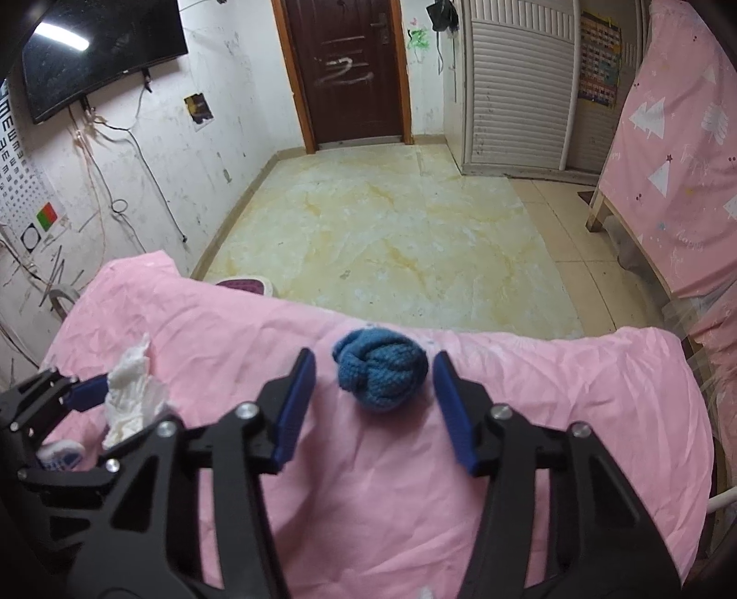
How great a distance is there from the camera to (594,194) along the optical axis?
1138 mm

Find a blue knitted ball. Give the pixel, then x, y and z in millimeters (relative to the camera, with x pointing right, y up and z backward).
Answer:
[380, 376], at (3, -32, -102)

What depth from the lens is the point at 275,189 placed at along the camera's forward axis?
1.853 metres

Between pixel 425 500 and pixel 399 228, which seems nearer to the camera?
pixel 425 500

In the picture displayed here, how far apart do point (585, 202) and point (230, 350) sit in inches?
80.28

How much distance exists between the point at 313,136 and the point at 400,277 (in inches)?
66.32

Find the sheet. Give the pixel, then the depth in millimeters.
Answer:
[369,484], 94 millimeters

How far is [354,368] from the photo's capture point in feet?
0.339

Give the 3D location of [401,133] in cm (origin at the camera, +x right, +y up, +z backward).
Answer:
(23.1, 129.2, -207.7)

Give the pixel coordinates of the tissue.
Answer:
(131,396)

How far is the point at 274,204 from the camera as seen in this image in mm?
1706

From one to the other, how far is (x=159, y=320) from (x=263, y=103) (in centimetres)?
239.6

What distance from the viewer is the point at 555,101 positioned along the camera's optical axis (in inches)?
46.21

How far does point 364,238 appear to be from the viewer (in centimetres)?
136.9

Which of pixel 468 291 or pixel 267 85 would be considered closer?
pixel 468 291

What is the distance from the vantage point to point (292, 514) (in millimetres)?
87

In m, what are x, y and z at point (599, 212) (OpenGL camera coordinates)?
(1.217, 0.422, -1.127)

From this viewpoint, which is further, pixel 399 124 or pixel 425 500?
pixel 399 124

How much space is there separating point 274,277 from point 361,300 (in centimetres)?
45.0

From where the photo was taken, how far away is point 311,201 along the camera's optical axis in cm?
166.3
